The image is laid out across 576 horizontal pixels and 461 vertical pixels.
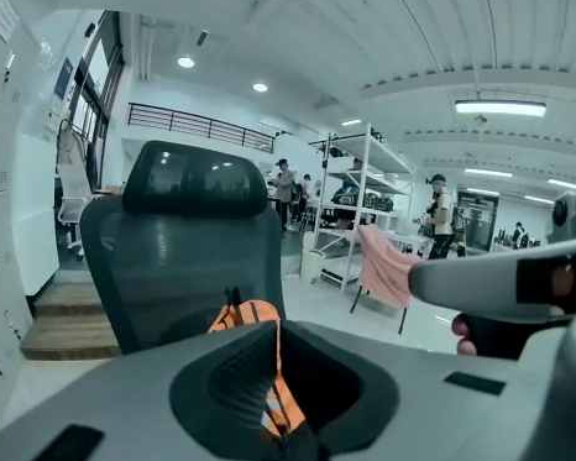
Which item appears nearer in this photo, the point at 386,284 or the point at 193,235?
the point at 193,235

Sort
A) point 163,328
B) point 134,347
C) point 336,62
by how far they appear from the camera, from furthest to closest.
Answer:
1. point 336,62
2. point 163,328
3. point 134,347

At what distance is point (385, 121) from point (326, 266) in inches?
116.95

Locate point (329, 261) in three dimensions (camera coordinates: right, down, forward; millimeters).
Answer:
(622, 463, 2765)

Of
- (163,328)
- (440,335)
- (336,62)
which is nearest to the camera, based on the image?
(163,328)

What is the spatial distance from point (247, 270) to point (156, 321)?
273 mm

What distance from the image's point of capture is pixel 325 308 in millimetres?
1812

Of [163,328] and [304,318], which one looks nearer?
[163,328]

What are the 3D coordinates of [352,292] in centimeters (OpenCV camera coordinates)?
(81.6, 77.3, 223.2)

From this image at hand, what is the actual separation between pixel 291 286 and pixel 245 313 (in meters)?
1.90

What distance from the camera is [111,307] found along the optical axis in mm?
264

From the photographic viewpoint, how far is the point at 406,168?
2.85 m

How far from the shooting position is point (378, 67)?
183.4 centimetres

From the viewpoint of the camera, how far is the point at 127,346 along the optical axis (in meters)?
0.27

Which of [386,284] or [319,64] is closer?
[386,284]

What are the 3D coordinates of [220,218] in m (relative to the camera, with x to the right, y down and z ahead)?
(-0.180, -0.033, 0.482)

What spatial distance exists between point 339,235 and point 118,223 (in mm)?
2217

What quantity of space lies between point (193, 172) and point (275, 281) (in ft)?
1.27

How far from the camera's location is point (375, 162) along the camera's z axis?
2.85 meters

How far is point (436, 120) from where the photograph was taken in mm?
2695

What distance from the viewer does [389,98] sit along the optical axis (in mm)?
2254

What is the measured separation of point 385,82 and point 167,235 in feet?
10.46

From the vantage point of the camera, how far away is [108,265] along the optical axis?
0.27 metres
